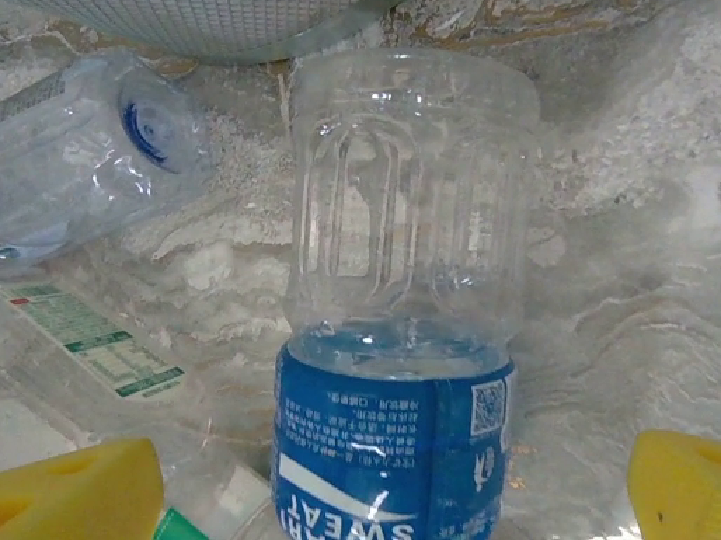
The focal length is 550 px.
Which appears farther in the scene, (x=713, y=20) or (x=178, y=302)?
(x=178, y=302)

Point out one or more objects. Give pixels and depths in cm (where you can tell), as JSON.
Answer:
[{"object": "blue-labelled bottle", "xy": [401, 380], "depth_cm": 12.0}, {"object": "crushed clear bottle", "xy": [65, 177]}]

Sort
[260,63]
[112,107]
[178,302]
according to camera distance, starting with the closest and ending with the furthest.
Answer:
[112,107] → [260,63] → [178,302]

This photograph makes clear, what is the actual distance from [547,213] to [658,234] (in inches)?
1.23

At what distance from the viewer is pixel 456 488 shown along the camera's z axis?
0.12 metres

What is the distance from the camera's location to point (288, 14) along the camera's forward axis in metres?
0.16

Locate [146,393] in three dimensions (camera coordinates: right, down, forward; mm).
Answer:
(-70, 40, 184)

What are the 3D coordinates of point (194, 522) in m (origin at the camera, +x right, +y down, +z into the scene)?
(-0.049, 0.075, 0.167)

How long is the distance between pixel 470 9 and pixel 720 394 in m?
0.14

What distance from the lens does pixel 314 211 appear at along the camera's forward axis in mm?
184

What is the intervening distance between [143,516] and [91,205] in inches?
4.97

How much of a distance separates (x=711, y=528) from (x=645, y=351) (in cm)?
9.1

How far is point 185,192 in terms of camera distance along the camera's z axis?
20.0 centimetres

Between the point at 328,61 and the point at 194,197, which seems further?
the point at 194,197

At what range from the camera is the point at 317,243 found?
0.18 meters

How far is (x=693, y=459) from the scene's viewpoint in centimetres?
7.6

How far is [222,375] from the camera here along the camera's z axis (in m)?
0.21

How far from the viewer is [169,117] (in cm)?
18.9
